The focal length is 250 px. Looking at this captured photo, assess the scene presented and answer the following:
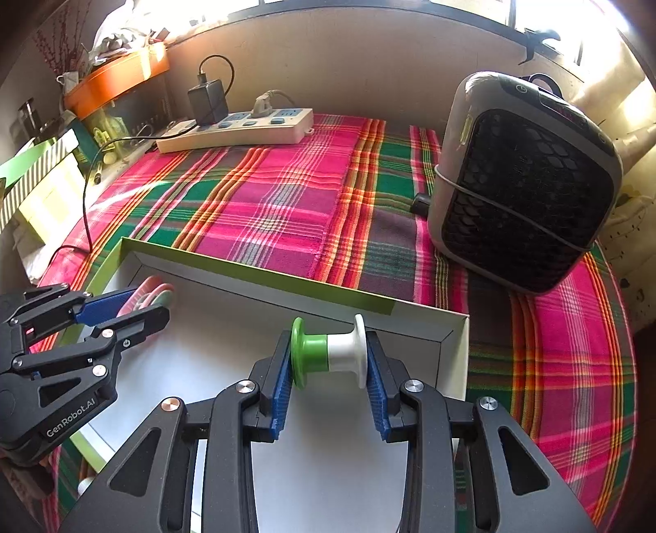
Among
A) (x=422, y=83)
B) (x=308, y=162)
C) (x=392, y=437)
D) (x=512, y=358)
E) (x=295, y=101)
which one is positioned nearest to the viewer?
(x=392, y=437)

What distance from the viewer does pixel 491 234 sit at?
12.5 cm

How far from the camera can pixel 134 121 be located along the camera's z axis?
13.06 inches

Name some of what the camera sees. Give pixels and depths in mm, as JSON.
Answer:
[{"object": "green-white spool", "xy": [328, 353], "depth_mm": 100}]

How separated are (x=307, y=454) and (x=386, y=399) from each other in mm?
67

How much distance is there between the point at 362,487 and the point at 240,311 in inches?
4.82

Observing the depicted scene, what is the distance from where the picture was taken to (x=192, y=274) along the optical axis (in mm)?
154

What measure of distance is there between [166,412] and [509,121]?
179 millimetres

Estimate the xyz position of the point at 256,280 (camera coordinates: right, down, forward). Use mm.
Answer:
(-38, 3, 133)

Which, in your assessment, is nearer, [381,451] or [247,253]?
[381,451]

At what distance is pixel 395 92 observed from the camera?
315 mm

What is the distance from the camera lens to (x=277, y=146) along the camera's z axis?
0.903ft

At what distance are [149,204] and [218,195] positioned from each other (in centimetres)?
9.8

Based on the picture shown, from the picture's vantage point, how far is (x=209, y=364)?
0.130 m

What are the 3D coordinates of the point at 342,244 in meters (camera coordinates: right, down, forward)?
(0.012, -0.022, 0.179)

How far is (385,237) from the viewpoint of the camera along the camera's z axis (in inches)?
7.17

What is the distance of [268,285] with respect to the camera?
0.437ft

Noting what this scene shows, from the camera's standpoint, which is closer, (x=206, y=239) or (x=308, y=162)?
(x=206, y=239)
